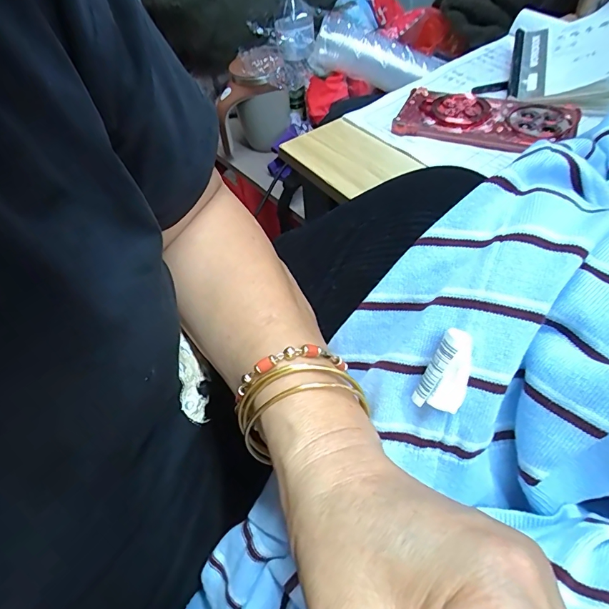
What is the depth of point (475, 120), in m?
0.403
